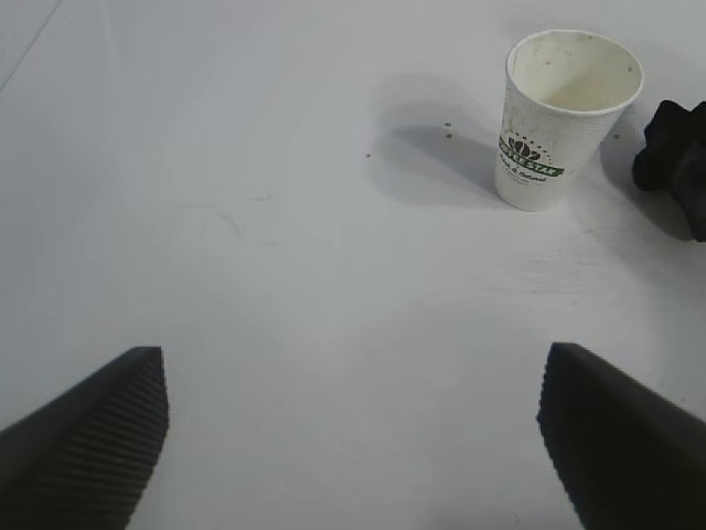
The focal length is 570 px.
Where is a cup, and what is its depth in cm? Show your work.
Pixel: (571, 80)
Endpoints: (506, 80), (596, 147)
Span in the image = √((596 - 506)² + (147 - 80)²) = 112 px
Real span ≈ 7.6 cm
Depth = focal length × real span / span in the image = 570 × 7.6 / 112 = 38.7 cm
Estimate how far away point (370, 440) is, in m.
0.35
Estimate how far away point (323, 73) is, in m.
0.54
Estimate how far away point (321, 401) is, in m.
0.36
